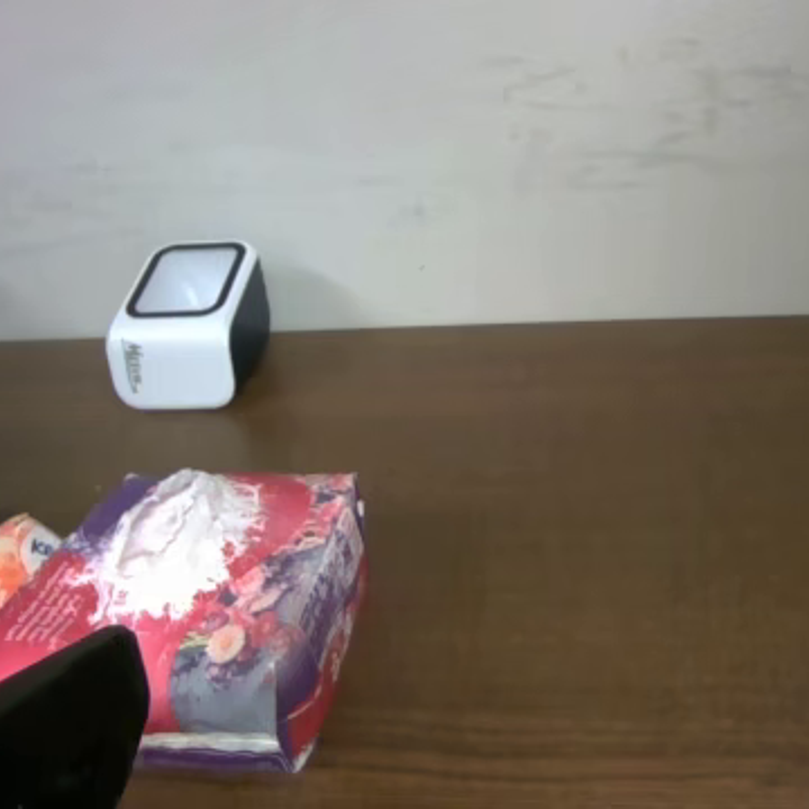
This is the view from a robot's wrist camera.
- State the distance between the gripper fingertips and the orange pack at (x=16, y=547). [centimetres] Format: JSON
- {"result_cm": 30.5}
